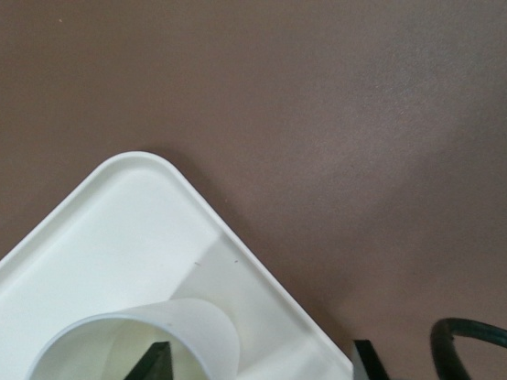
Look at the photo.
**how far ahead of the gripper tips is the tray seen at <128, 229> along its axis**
Estimated 53 mm.

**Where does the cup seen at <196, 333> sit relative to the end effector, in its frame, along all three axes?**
26 mm to the left, 16 mm up and 18 mm back, relative to the hand.

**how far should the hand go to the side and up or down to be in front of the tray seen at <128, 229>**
Correction is 82 mm to the left and 49 mm up.

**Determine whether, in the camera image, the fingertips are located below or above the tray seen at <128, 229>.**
In the camera image, the fingertips are below the tray seen at <128, 229>.

